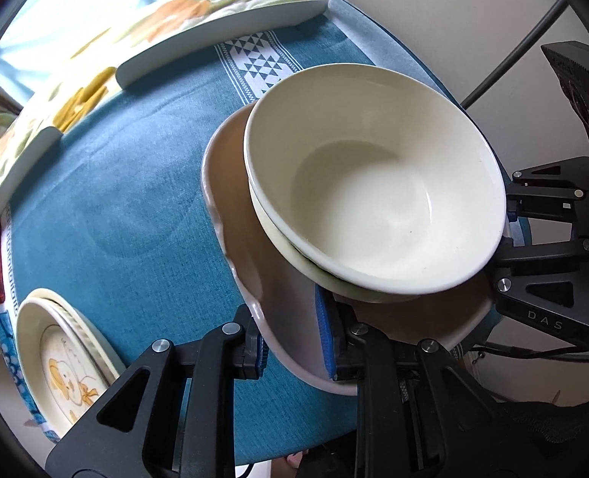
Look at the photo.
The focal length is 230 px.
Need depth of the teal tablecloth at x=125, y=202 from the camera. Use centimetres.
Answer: The camera is 15.4cm from the teal tablecloth at x=125, y=202.
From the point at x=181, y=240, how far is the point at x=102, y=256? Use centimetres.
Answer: About 8.2cm apart.
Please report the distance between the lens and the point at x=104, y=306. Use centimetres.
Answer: I'd estimate 13.9cm.
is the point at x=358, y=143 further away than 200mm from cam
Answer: no
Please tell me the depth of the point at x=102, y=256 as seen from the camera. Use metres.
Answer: The depth is 0.145m.
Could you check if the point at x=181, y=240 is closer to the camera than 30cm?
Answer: yes
